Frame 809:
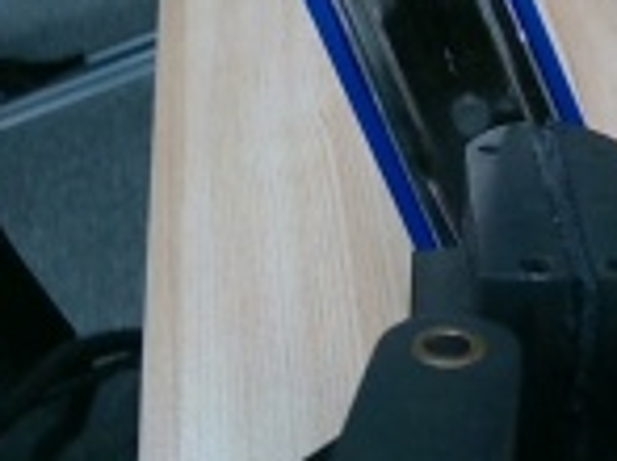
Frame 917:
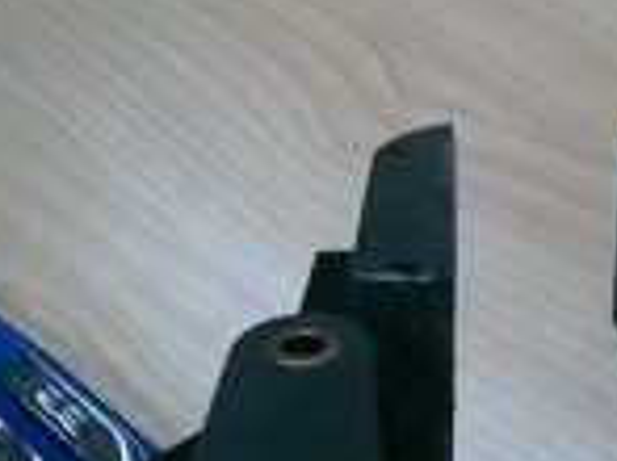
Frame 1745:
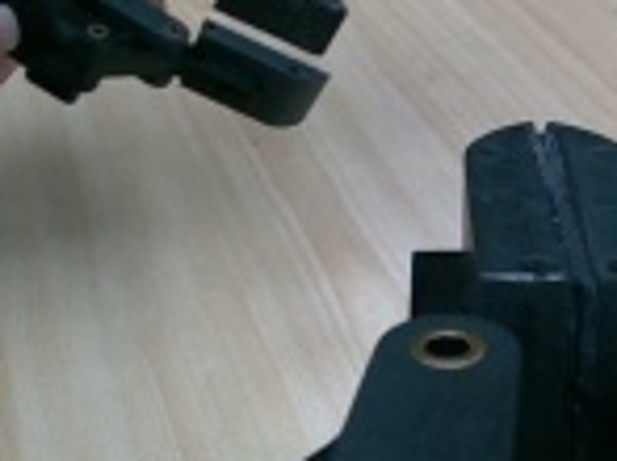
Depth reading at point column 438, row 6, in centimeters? 42.1 cm.
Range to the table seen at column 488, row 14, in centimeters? 40.9 cm.
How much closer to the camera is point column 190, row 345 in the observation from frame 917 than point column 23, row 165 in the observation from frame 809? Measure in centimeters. 115.4 cm.
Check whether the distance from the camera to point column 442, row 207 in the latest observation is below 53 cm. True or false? True.
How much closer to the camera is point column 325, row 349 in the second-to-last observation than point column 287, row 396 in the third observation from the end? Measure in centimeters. 13.0 cm.
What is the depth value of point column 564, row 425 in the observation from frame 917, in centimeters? 20.4 cm.
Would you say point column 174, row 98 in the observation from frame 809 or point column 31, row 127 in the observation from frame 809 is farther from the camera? Point column 31, row 127 in the observation from frame 809.
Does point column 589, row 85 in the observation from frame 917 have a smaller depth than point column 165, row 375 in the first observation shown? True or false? False.
